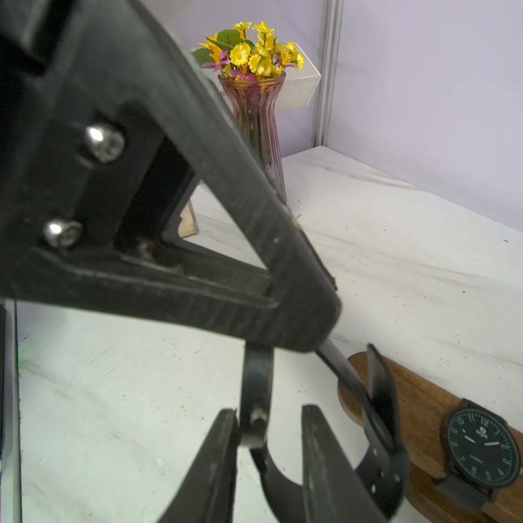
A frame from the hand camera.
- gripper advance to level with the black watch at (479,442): 52 millimeters
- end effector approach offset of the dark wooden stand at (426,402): 78 millimeters
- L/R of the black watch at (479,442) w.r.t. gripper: right
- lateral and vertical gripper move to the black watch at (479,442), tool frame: right: 130 millimeters, then down: 88 millimeters
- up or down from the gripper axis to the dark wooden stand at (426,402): down
